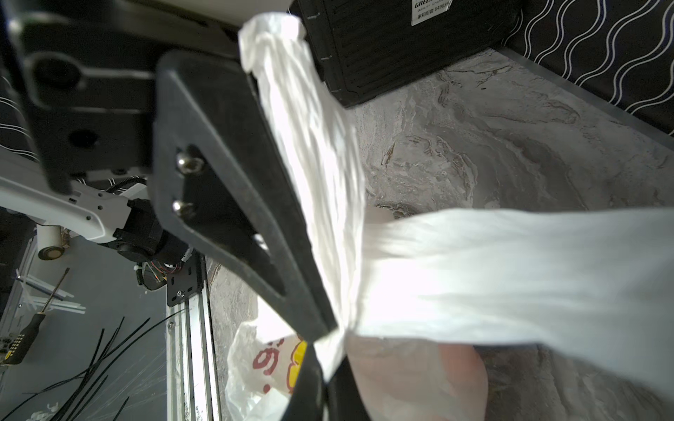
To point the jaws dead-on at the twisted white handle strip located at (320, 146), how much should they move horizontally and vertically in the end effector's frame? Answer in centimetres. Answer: 0.3 centimeters to the left; 7.1 centimeters up
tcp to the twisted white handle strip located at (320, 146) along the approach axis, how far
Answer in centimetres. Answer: ~0.9 centimeters
